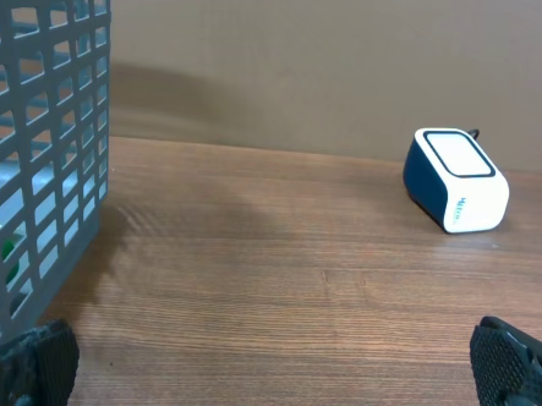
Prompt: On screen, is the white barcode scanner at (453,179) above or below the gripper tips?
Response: above

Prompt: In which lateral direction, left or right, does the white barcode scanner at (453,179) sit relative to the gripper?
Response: right

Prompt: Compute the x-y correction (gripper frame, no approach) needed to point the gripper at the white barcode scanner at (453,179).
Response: right 0.202 m, down 0.107 m

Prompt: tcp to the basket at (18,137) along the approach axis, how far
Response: ~0.124 m

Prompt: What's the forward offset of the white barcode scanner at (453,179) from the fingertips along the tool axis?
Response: ~0.348 m

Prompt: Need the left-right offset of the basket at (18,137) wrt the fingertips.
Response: left 0.131 m

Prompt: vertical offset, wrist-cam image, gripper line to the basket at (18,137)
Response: up 0.012 m

